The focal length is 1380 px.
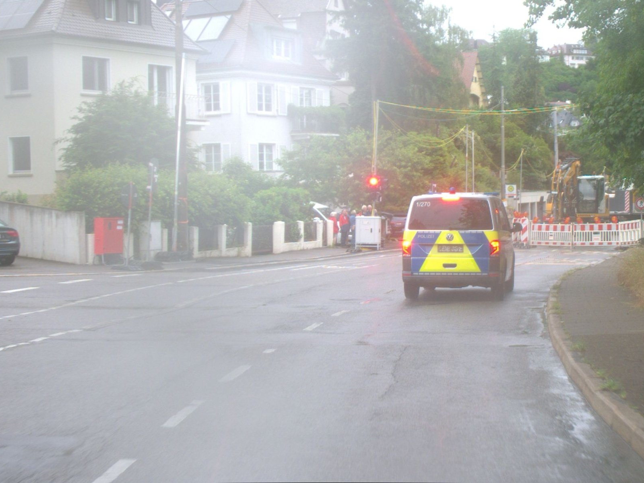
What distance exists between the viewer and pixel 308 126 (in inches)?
2851

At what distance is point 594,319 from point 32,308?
31.6 ft

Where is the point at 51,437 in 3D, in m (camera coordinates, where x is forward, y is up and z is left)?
(9.61, -1.36, 1.88)

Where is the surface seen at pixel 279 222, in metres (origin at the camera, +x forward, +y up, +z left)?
(50.97, 0.70, 1.58)

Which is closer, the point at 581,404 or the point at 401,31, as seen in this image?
the point at 581,404

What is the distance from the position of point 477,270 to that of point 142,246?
15847 mm

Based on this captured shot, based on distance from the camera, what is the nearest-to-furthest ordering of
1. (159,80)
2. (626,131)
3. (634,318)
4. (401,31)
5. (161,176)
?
(634,318)
(626,131)
(161,176)
(159,80)
(401,31)

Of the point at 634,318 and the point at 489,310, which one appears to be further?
the point at 489,310

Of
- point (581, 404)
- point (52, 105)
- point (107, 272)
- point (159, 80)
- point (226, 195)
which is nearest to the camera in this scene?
point (581, 404)

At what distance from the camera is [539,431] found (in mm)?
9908

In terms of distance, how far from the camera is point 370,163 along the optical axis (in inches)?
2427

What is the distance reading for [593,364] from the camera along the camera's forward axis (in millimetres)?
13014

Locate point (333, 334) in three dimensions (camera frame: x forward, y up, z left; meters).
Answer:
(17.98, -1.20, -0.14)

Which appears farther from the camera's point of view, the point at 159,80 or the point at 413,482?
the point at 159,80

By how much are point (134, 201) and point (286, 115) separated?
1307 inches

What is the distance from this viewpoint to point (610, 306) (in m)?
21.0

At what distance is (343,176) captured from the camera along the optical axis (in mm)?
61948

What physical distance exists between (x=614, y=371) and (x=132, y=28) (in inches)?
1740

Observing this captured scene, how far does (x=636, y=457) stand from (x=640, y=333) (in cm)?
759

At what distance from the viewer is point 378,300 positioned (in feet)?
80.9

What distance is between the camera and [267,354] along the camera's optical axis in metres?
15.3

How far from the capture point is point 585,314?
1954cm

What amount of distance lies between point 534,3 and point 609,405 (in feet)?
83.5
